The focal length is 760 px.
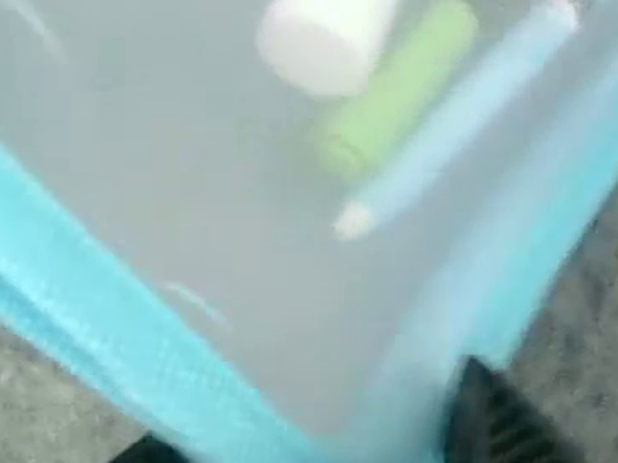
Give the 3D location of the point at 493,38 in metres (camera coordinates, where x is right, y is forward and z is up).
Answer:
(0.042, 0.176, 0.044)

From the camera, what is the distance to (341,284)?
169 millimetres

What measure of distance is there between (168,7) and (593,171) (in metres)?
0.099

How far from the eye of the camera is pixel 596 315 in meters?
0.194

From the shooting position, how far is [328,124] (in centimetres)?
16.8

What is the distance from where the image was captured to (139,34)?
0.162 m

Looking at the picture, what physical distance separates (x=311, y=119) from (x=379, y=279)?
3.9cm

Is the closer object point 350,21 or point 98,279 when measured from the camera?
point 98,279

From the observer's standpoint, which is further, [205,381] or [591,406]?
[591,406]

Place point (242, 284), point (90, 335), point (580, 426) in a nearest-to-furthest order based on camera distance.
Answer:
1. point (90, 335)
2. point (242, 284)
3. point (580, 426)

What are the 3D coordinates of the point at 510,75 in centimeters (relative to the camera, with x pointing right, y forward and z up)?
(4.6, 17.6, 3.6)

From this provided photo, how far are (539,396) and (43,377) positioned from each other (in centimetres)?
12.1

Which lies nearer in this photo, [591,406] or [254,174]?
[254,174]

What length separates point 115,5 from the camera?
161mm

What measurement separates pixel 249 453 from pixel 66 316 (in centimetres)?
3.3

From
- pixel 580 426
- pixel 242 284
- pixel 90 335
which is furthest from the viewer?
pixel 580 426

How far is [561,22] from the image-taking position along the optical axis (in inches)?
7.02

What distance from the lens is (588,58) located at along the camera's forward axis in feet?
0.583

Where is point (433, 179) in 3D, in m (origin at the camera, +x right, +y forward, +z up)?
(0.028, 0.172, 0.012)

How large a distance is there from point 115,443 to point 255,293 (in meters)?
0.050

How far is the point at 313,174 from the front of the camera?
6.58 inches

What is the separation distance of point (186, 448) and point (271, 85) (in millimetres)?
85

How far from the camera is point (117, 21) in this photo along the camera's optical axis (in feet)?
0.528
